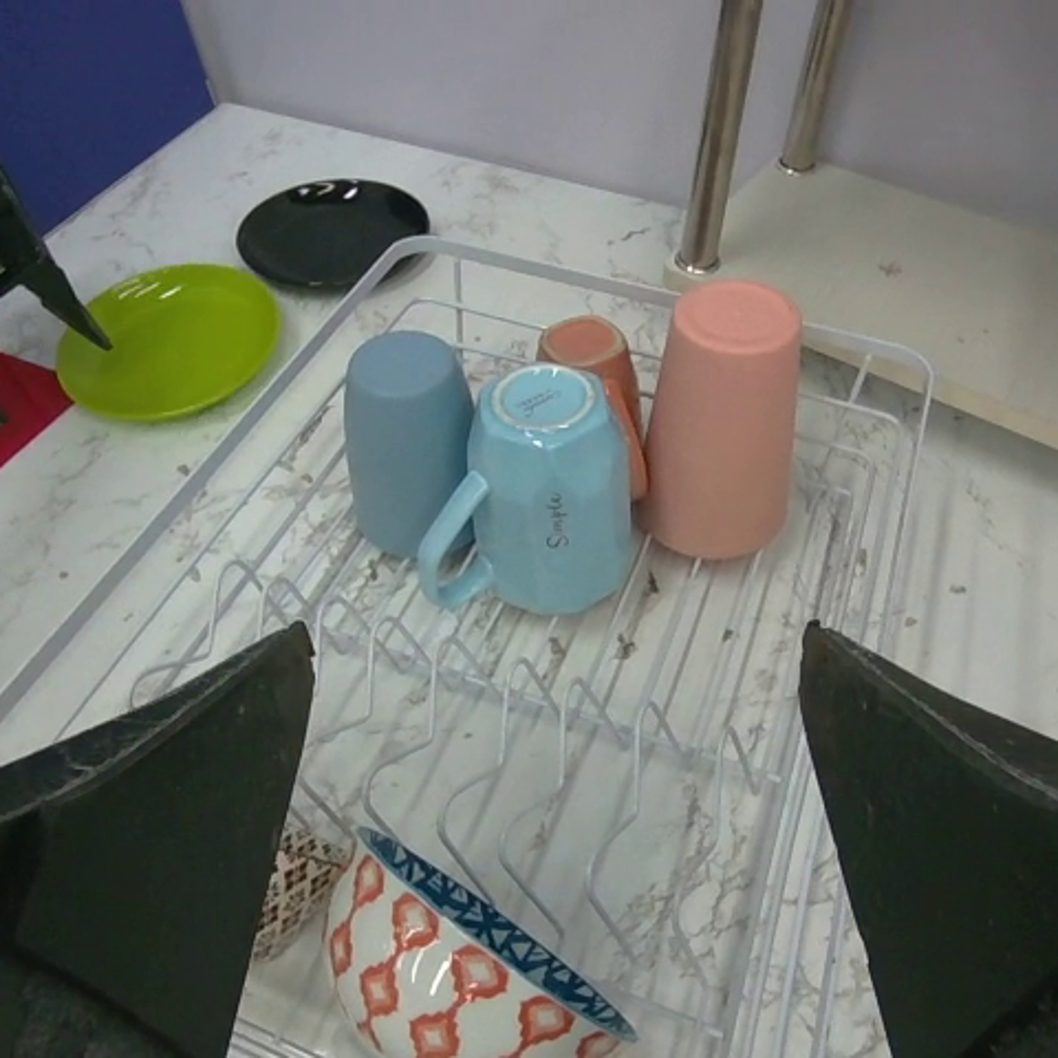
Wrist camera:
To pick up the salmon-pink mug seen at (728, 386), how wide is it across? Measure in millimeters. 69 mm
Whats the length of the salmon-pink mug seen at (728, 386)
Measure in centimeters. 14.3 cm
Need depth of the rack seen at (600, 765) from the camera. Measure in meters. 0.420 m
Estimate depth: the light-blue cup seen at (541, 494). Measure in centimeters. 38.0 cm
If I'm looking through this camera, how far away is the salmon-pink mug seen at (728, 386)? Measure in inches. 15.5 in
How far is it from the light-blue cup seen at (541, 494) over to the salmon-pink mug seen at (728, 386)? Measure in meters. 0.099 m
